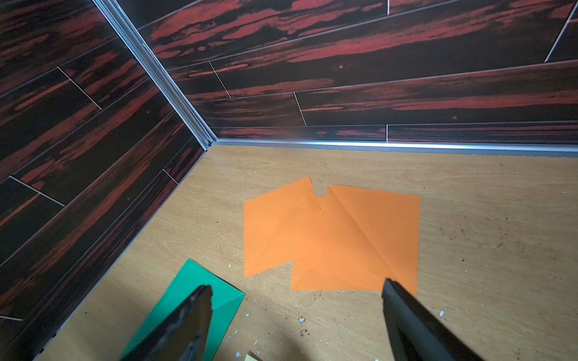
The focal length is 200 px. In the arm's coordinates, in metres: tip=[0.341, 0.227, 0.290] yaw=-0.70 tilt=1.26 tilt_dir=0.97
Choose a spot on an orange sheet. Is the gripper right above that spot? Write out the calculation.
Orange sheet: pixel (348, 235)
Going straight down, the gripper lands at: (352, 360)
Gap right in the picture ≈ 0.027 m
Gap up in the picture ≈ 0.179 m
Picture right, in the arm's axes = (cos(yaw), sin(yaw)) = (cos(-0.70), sin(-0.70)) = (0.765, -0.644)
Picture up, in the arm's axes = (-sin(yaw), cos(yaw)) = (0.644, 0.765)
Move = gap right · picture right + gap up · picture up = 0.027 · (0.765, -0.644) + 0.179 · (0.644, 0.765) = (0.136, 0.120) m
New position = tip + move = (0.341, 0.227) + (0.136, 0.120) = (0.477, 0.347) m
Distance to move = √(0.136² + 0.120²) = 0.181 m
Lined up (within 0.02 m)? 0.181 ≥ 0.02, so no
